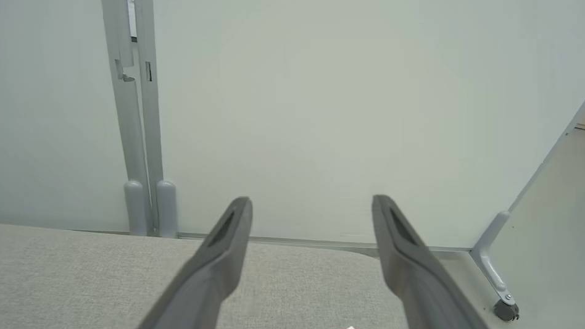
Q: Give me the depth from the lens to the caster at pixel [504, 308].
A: About 80.4cm
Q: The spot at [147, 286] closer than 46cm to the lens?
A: Yes
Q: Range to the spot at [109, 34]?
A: About 52.1cm
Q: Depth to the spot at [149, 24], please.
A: About 52.3cm
